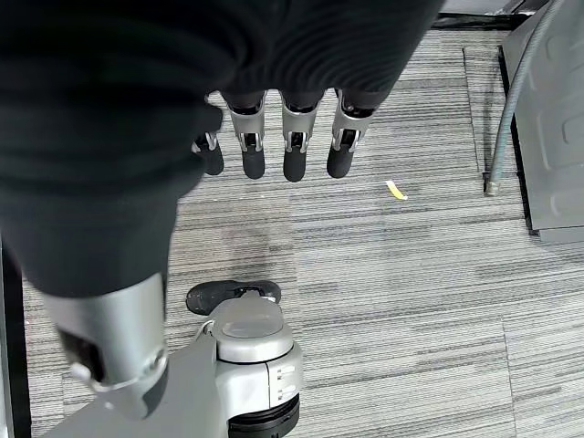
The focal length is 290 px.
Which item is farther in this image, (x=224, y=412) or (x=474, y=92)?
(x=474, y=92)

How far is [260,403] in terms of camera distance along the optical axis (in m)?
0.262

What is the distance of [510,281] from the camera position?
2.233 feet

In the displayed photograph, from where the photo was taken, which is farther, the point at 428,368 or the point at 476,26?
the point at 476,26

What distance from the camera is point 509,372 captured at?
65.8 cm

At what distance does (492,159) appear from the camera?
0.701 metres

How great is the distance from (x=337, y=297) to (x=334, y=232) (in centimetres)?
14.9

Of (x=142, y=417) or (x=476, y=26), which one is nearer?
(x=142, y=417)

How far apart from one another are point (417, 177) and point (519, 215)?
269mm

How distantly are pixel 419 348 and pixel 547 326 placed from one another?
32.4 cm

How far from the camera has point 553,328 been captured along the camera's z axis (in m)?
0.676

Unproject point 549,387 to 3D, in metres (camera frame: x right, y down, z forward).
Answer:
(0.635, 0.361, 0.659)

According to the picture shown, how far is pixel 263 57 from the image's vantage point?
0.081m

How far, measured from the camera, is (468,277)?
26.56 inches

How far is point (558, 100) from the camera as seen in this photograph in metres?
0.594

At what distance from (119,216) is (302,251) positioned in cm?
60.5

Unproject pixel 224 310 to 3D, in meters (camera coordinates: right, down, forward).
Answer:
(-0.062, 0.091, 0.337)
